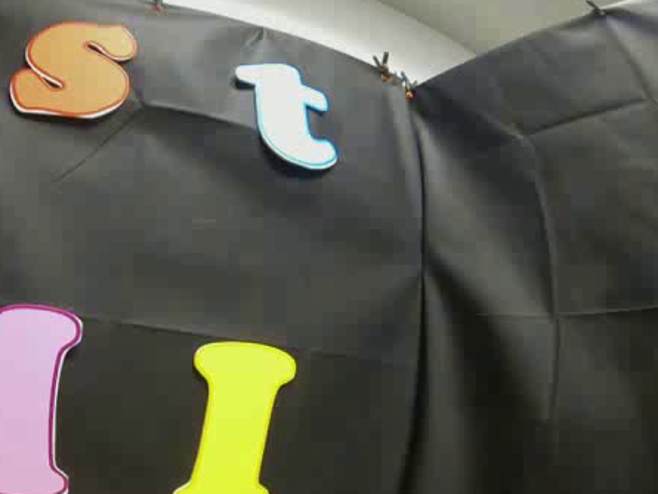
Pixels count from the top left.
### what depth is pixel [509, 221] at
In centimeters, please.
~88.3 cm

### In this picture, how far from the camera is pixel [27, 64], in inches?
~25.0 in

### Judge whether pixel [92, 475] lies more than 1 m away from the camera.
no

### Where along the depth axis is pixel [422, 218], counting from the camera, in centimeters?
~100.3 cm

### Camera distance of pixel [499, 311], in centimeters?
~82.3 cm

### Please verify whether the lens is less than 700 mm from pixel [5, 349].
yes

